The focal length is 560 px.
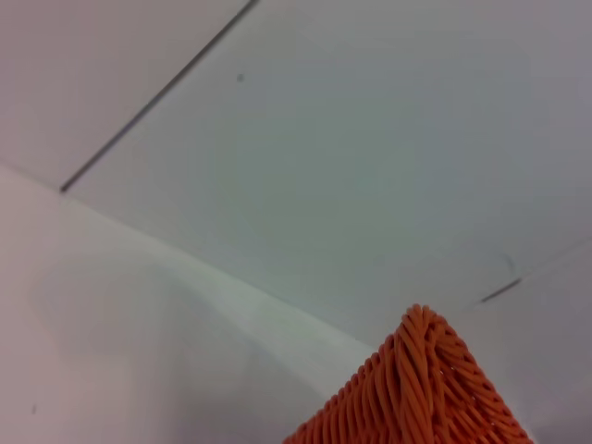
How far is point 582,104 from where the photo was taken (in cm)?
37.4

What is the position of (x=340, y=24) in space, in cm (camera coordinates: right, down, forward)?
(2.7, -10.5, 29.6)

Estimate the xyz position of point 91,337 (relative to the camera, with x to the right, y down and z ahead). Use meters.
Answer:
(-0.111, 0.063, 0.316)

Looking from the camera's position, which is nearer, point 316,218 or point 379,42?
point 379,42

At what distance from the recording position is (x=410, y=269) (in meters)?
0.508

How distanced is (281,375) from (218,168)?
0.170 m

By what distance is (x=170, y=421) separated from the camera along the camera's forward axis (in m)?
0.323

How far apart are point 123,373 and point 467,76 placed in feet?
0.869

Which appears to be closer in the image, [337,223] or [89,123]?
[89,123]

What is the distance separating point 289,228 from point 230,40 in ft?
0.575

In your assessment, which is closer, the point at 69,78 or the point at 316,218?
the point at 69,78

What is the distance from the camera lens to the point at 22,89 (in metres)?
0.295

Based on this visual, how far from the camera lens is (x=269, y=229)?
1.404 ft

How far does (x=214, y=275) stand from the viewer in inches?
17.40

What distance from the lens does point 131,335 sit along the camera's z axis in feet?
1.113

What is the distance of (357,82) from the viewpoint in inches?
13.00

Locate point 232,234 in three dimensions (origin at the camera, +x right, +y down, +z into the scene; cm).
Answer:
(-4.3, 0.8, 42.4)

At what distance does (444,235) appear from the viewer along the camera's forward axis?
1.561 feet

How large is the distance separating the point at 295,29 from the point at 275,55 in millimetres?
19

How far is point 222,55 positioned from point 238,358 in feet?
0.699

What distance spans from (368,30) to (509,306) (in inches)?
15.82
